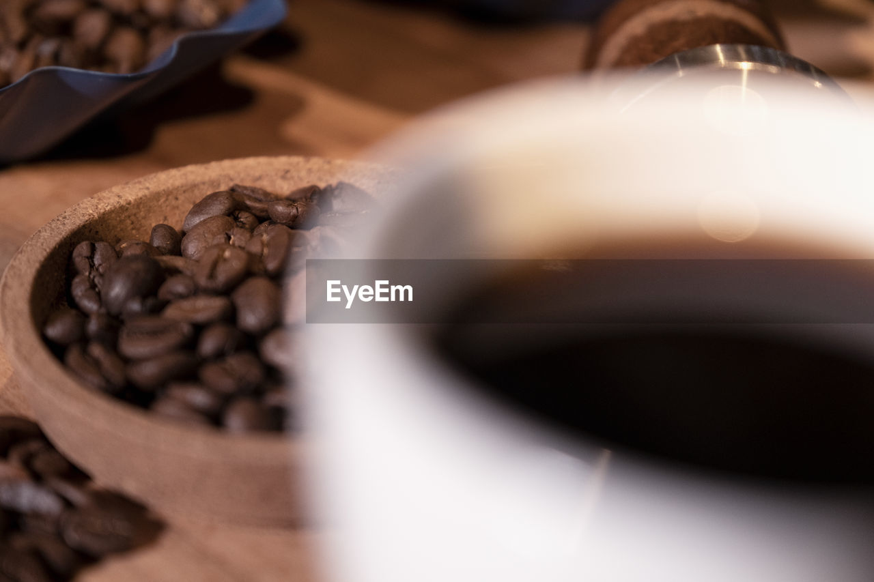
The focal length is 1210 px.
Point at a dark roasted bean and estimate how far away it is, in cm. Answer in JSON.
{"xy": [108, 525], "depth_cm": 14.4}
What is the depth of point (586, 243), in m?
0.167
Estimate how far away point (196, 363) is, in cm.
14.9
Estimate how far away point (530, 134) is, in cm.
15.7
